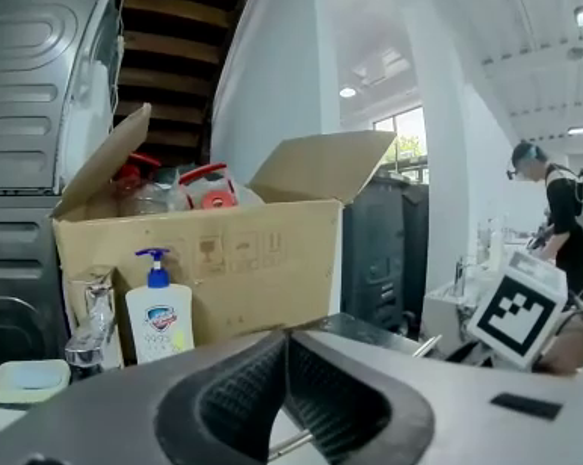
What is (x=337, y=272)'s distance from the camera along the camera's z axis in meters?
0.827

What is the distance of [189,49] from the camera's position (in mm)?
1230

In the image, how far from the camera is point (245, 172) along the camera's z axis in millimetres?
1381

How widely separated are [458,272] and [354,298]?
478 millimetres

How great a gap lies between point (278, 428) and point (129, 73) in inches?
82.36

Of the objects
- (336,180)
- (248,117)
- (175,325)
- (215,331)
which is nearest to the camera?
(175,325)

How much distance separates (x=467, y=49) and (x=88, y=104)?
114.50 inches

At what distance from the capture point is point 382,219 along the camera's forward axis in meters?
1.127

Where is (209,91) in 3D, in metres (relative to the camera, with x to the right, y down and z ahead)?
(-0.659, -1.135, 1.570)

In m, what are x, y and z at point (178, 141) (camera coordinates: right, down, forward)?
(-1.051, -0.849, 1.887)

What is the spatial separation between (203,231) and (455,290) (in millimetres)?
1004

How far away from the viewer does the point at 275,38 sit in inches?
39.65

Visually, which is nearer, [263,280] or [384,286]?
[263,280]

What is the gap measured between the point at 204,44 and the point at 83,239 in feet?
5.694

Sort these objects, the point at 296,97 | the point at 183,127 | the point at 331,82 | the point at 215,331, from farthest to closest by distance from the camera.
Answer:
1. the point at 183,127
2. the point at 296,97
3. the point at 331,82
4. the point at 215,331

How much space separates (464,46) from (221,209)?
106.80 inches

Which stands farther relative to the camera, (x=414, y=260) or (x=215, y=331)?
(x=414, y=260)

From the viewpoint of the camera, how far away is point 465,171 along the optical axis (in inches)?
40.70

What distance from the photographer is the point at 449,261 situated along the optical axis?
1.158 metres

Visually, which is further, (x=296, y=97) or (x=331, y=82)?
(x=296, y=97)

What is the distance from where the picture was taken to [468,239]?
3.461ft

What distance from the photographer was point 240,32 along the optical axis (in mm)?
1463

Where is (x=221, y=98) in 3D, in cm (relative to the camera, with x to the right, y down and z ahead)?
(-66.4, -127.1, 189.8)
